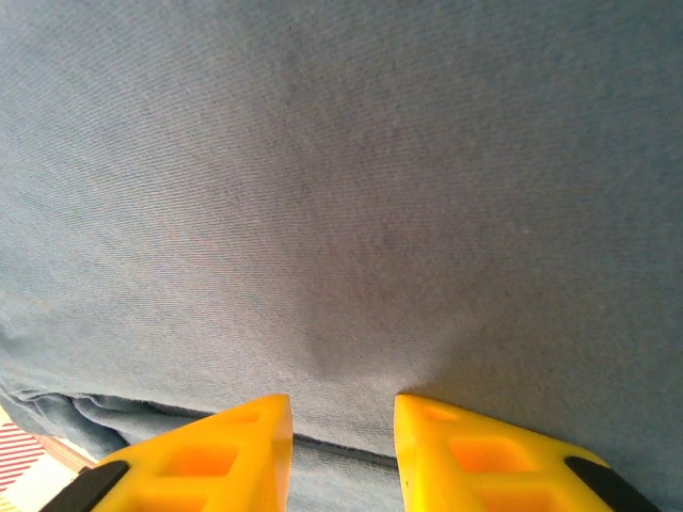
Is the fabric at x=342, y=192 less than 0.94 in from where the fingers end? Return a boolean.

False

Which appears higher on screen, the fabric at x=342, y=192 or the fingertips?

The fabric at x=342, y=192

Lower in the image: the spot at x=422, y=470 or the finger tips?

The spot at x=422, y=470

